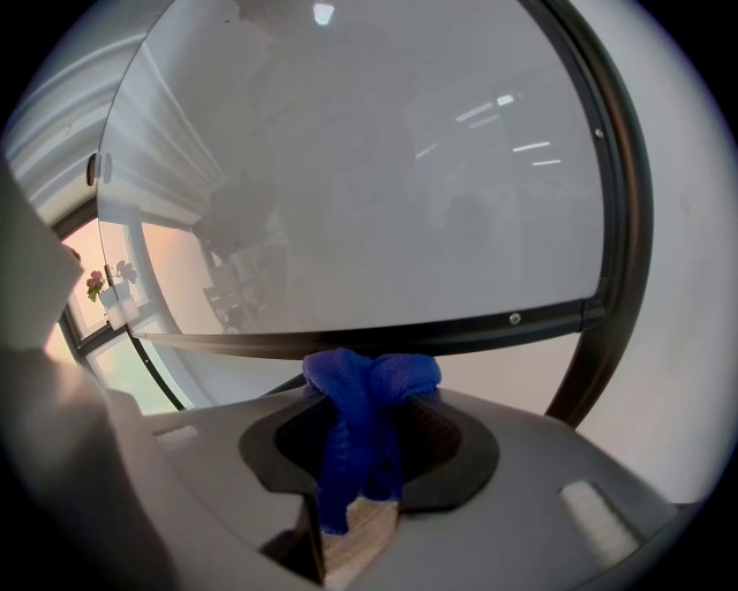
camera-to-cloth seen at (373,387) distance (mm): 85
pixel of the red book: no red book visible
